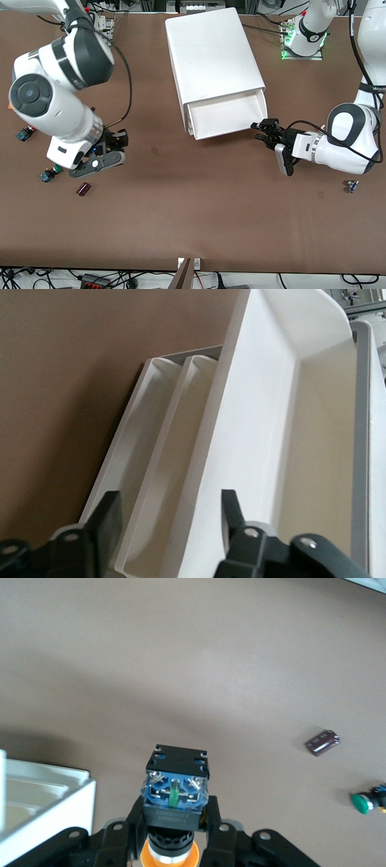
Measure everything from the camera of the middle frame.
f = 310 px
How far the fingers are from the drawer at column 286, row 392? roughly 211 mm
